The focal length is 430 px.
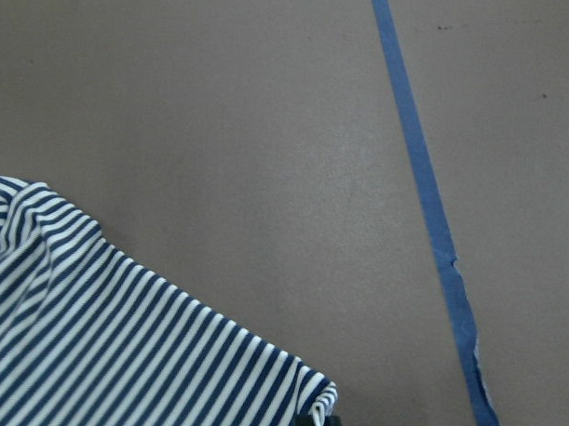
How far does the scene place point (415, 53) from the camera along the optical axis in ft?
0.84

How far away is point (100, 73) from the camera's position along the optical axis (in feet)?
0.83

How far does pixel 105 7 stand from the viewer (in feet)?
0.92

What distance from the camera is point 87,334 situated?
0.582 ft

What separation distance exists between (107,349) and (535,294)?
0.18 meters

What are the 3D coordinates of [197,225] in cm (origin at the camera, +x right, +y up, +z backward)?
(-4.2, -0.6, -20.7)

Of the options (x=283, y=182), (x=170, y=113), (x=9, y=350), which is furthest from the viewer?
(x=170, y=113)

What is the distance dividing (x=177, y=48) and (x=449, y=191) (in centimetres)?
17.9

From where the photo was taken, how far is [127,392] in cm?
16.7

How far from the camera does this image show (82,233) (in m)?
0.20

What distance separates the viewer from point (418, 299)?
7.43 inches

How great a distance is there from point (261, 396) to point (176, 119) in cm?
15.0

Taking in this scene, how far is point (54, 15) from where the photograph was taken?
0.912ft

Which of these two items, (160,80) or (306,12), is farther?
(306,12)

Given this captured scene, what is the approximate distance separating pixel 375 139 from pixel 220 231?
95 mm

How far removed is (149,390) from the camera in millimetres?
168

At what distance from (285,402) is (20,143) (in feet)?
0.63

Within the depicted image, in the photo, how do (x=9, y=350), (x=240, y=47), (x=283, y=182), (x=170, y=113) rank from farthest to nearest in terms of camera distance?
(x=240, y=47) → (x=170, y=113) → (x=283, y=182) → (x=9, y=350)

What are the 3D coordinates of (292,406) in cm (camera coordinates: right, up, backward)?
(0.3, -7.4, -16.5)

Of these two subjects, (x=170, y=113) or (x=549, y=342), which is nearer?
(x=549, y=342)

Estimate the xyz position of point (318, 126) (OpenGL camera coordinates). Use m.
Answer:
(0.018, 0.047, -0.233)

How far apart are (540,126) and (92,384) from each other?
247 millimetres
